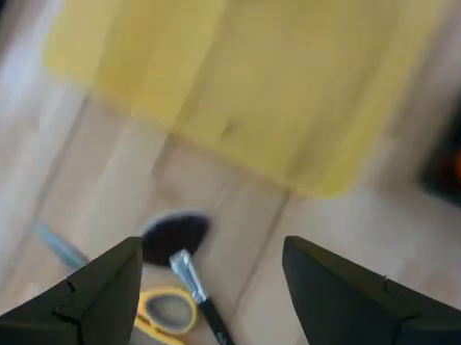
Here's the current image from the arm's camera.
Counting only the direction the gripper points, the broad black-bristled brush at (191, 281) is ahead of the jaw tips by 6 inches.
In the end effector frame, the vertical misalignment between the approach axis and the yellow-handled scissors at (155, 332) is 6 inches down.
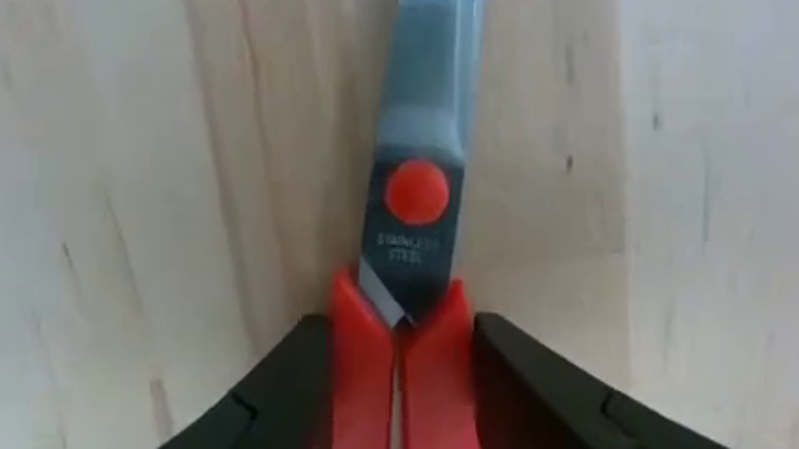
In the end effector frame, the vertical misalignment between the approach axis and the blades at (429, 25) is 2 inches up.
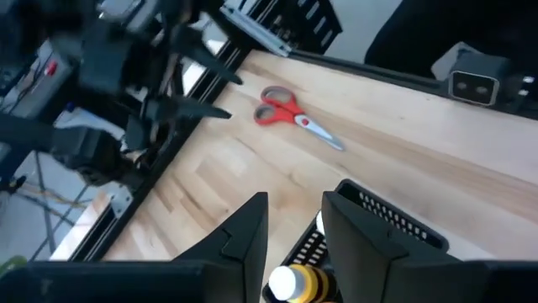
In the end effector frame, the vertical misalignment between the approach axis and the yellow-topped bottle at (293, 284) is 5 inches down.
